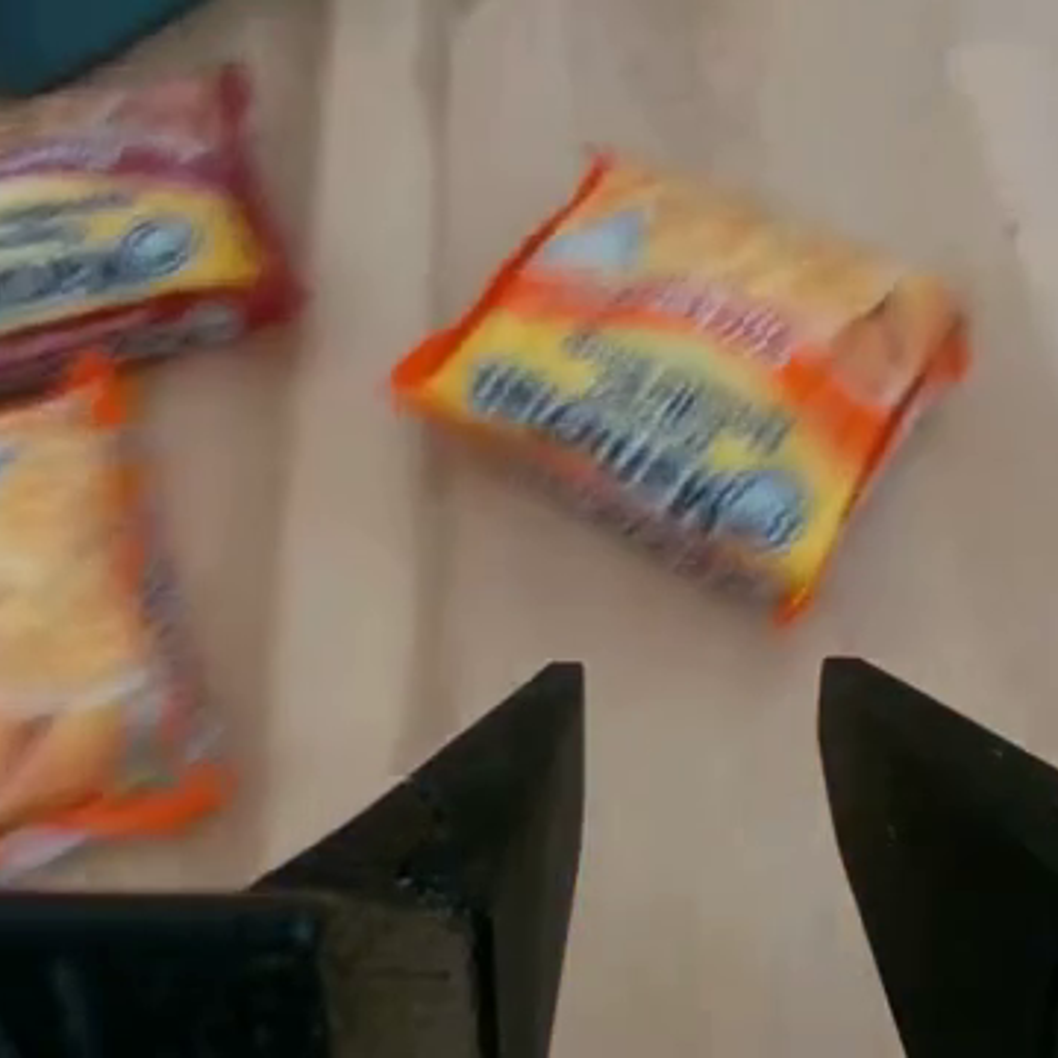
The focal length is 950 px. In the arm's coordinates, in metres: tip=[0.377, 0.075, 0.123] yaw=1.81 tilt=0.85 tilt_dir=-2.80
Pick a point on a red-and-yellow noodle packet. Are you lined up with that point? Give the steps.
Red-and-yellow noodle packet: pixel (697, 357)
Where the gripper would land, going straight down: (714, 873)
Offset right in the picture ≈ 0.003 m
Offset up in the picture ≈ 0.126 m
Picture right, in the arm's axes = (cos(yaw), sin(yaw)) = (cos(1.81), sin(1.81)) = (-0.237, 0.972)
Picture up, in the arm's axes = (-sin(yaw), cos(yaw)) = (-0.972, -0.237)
Move = offset right × picture right + offset up × picture up = 0.003 × (-0.237, 0.972) + 0.126 × (-0.972, -0.237) = (-0.123, -0.027) m
Goal = tip + move = (0.377, 0.075) + (-0.123, -0.027) = (0.254, 0.048) m
Length of the move = √((-0.123)² + (-0.027)²) = 0.126 m
Lined up (within 0.02 m)? 0.126 ≥ 0.02, so no
